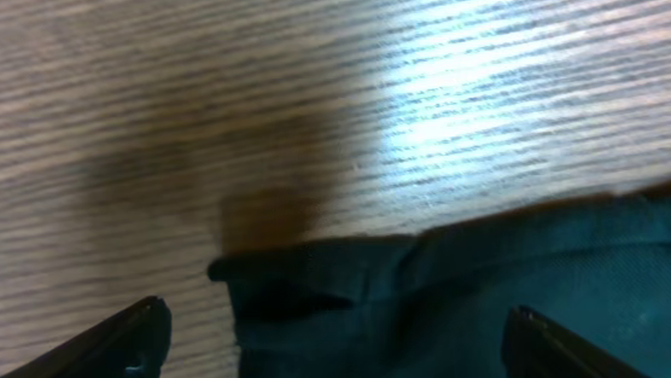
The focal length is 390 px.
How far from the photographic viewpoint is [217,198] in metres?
0.120

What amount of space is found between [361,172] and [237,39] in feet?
0.172

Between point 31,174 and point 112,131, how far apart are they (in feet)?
0.099

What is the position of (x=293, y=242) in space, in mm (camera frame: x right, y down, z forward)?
(-13, 16, 122)

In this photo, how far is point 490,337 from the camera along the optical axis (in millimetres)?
125

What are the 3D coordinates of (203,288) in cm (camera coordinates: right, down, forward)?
(-4.2, 3.2, 12.6)

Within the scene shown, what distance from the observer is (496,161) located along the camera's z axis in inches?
4.55

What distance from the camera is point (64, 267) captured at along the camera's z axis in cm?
12.6

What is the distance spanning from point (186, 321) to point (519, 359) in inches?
3.90

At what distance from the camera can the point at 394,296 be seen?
12.4 centimetres

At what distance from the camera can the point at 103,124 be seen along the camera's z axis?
117 millimetres

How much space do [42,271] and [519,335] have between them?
0.142m

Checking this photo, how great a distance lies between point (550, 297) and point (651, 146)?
0.176 ft

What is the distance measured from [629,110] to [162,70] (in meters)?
0.136

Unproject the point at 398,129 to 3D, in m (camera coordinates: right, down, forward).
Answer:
(0.019, -0.017, 0.115)

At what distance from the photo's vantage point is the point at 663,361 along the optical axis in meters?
0.125

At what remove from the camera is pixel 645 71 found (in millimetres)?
109

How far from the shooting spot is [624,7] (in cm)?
10.6
